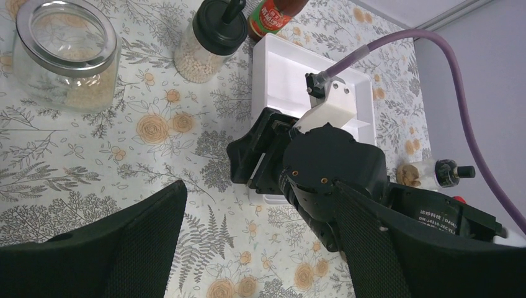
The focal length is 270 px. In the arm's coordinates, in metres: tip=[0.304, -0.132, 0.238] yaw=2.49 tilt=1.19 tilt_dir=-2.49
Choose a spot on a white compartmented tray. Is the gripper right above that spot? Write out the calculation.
White compartmented tray: pixel (283, 61)
Going straight down, the gripper lands at: (164, 202)
Error right in the image ≈ 0.189 m
Error up in the image ≈ 0.260 m
Image right, in the arm's axes = (cos(yaw), sin(yaw)) = (cos(2.49), sin(2.49)) = (-0.795, 0.606)
Image up, in the arm's axes = (-sin(yaw), cos(yaw)) = (-0.606, -0.795)
Move = error right · image right + error up · image up = 0.189 · (-0.795, 0.606) + 0.260 · (-0.606, -0.795) = (-0.308, -0.092) m
New position = tip + move = (0.304, -0.132) + (-0.308, -0.092) = (-0.004, -0.224) m
Distance to move = √((-0.308)² + (-0.092)²) = 0.321 m
Lined up (within 0.02 m)? 0.321 ≥ 0.02, so no
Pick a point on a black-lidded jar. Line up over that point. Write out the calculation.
Black-lidded jar: pixel (214, 35)
Going straight down, the gripper lands at: (164, 202)
Error right in the image ≈ 0.014 m
Error up in the image ≈ 0.179 m
Image right, in the arm's axes = (cos(yaw), sin(yaw)) = (cos(2.49), sin(2.49)) = (-0.795, 0.606)
Image up, in the arm's axes = (-sin(yaw), cos(yaw)) = (-0.606, -0.795)
Move = error right · image right + error up · image up = 0.014 · (-0.795, 0.606) + 0.179 · (-0.606, -0.795) = (-0.120, -0.134) m
New position = tip + move = (0.304, -0.132) + (-0.120, -0.134) = (0.184, -0.266) m
Distance to move = √((-0.120)² + (-0.134)²) = 0.180 m
Lined up before moving (within 0.02 m)? 0.180 ≥ 0.02, so no
